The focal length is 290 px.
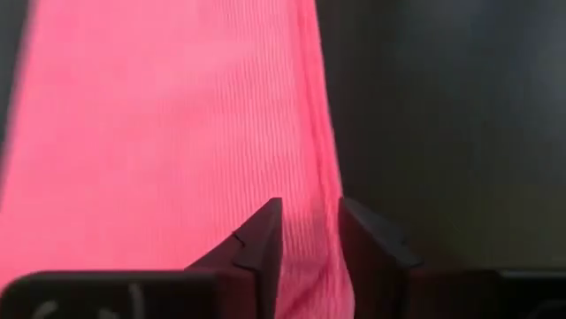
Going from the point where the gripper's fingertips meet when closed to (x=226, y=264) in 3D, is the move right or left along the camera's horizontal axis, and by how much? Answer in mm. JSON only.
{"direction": "left", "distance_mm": 22}

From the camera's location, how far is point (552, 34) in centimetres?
14.4

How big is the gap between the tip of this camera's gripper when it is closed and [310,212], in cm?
1.6

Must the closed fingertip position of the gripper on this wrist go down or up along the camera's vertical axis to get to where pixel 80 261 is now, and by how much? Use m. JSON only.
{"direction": "down", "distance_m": 0.025}

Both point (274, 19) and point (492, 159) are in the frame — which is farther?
point (274, 19)

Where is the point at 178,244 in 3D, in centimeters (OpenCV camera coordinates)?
(-4.8, 3.6, 12.7)

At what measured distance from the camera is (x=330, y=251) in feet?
0.39

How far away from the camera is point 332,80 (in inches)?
5.63

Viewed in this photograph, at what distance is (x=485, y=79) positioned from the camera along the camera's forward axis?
0.14m

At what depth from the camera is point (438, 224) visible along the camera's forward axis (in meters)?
0.12

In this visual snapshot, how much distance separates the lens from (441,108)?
136 mm

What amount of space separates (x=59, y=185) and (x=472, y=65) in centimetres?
21.2

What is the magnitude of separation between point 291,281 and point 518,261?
93mm

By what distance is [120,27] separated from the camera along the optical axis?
0.16 metres

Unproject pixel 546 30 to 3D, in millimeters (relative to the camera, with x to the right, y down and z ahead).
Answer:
(133, -67, 145)

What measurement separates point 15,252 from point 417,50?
21.5cm

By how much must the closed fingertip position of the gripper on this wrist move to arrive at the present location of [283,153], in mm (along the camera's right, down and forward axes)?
(-11, -23, 24)

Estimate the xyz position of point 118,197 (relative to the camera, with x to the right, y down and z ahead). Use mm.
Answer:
(-79, 16, 134)

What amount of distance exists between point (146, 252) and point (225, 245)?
0.08 metres

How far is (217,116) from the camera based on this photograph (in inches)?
5.53

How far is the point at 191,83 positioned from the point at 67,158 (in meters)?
0.07

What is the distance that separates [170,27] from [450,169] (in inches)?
6.25

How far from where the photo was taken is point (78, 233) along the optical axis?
0.429ft
